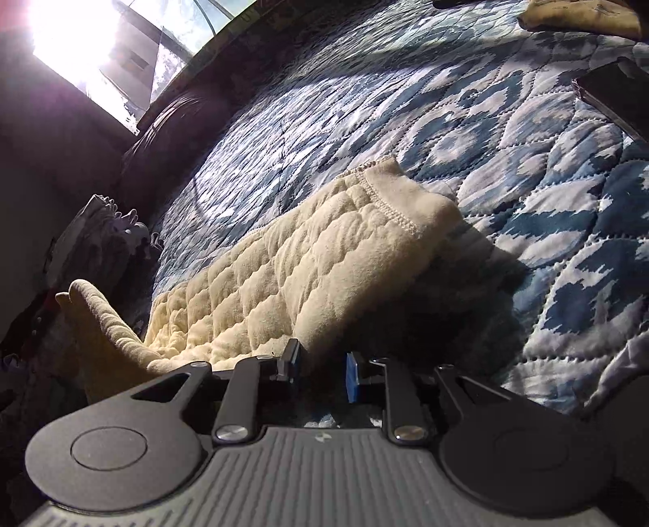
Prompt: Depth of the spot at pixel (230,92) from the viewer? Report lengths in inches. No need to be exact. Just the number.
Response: 59

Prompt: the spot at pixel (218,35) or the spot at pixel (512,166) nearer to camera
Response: spot at pixel (512,166)

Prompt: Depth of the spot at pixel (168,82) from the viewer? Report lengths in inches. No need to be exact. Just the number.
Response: 53

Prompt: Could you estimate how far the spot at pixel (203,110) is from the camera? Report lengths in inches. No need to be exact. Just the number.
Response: 45

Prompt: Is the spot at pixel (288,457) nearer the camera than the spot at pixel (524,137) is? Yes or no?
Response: Yes

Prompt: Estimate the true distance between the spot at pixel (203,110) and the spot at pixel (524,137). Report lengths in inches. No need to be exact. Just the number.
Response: 54

